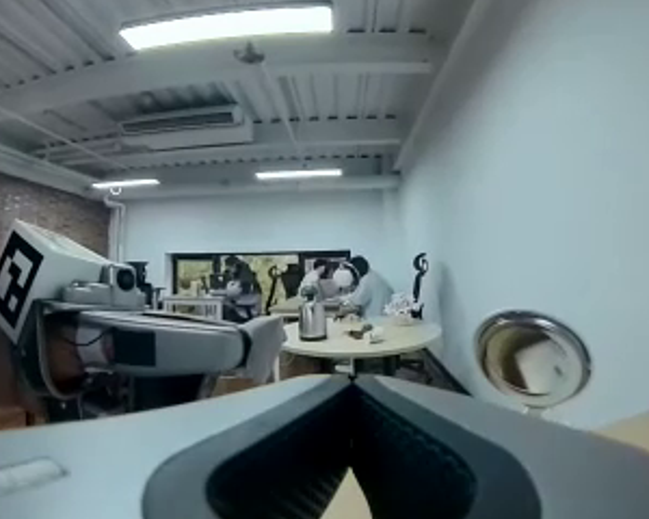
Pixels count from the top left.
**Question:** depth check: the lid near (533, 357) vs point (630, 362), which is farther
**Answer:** Point (630, 362)

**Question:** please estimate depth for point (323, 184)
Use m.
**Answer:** 4.36 m

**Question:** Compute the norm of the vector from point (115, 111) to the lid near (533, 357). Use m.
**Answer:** 4.39 m

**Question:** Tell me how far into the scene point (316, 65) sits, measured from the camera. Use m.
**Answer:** 2.11 m

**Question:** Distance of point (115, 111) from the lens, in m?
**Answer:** 3.27 m

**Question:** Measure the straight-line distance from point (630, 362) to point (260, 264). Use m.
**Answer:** 4.36 m

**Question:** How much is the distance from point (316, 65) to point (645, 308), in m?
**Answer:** 2.34 m

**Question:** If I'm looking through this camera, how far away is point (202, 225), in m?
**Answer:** 4.72 m

